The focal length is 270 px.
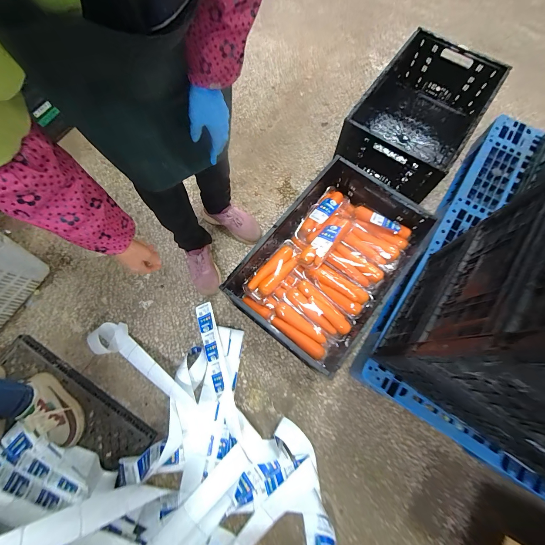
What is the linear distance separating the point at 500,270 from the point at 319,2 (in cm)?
186.2

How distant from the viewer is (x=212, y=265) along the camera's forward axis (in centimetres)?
101.5

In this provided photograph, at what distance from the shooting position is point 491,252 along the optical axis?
536 mm

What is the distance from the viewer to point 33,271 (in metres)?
1.019

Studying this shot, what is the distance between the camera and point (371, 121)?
1.262 m

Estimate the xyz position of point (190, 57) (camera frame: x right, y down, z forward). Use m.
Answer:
(-0.135, -0.352, 0.442)

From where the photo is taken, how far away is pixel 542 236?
40.8 centimetres

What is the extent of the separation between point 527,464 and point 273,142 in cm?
137.6

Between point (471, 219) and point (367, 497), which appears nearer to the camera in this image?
point (367, 497)

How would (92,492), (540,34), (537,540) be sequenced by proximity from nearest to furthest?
(92,492) < (537,540) < (540,34)

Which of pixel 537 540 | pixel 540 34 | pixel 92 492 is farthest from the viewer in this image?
pixel 540 34

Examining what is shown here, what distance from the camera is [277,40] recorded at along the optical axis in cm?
141.0

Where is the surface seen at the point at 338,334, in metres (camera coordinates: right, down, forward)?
(0.207, 0.194, 0.843)

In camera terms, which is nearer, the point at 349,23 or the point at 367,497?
the point at 367,497

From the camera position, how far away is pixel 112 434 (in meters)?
0.880

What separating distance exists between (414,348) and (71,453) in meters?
1.058

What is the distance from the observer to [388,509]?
81.8 centimetres

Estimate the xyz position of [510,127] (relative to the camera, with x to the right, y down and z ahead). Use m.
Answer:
(0.917, -0.558, 1.039)

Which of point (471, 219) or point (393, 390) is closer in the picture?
point (393, 390)

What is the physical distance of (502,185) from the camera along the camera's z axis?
0.979 metres

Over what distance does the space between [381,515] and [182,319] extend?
0.889 metres

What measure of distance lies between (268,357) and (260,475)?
1.163ft

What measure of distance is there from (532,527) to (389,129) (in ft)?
5.114
